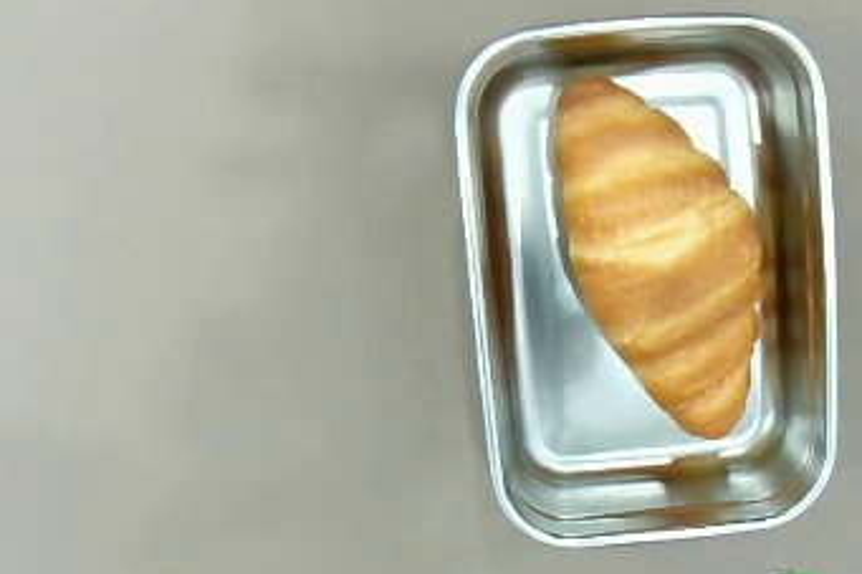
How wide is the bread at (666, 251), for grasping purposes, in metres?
0.069
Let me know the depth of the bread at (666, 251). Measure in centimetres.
31.4
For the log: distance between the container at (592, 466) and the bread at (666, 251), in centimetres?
11.1
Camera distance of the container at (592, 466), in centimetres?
38.5
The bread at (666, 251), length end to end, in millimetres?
124
